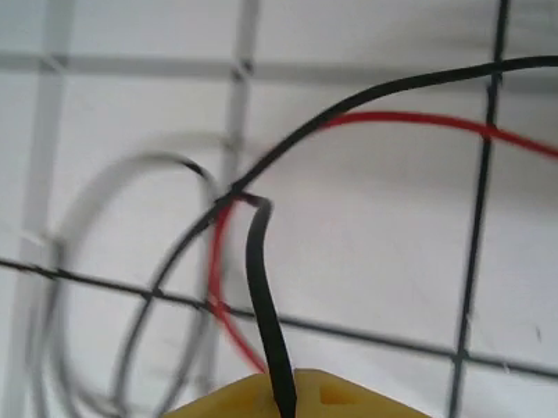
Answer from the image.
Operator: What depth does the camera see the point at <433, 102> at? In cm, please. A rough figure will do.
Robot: 21 centimeters
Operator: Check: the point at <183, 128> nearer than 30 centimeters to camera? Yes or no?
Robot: yes
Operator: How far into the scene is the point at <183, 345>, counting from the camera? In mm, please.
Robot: 238 millimeters
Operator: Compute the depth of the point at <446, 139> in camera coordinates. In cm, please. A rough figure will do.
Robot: 21 centimeters
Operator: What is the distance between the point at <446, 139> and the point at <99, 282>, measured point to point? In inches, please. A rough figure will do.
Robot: 6 inches
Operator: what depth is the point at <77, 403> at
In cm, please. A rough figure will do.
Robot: 26 centimeters
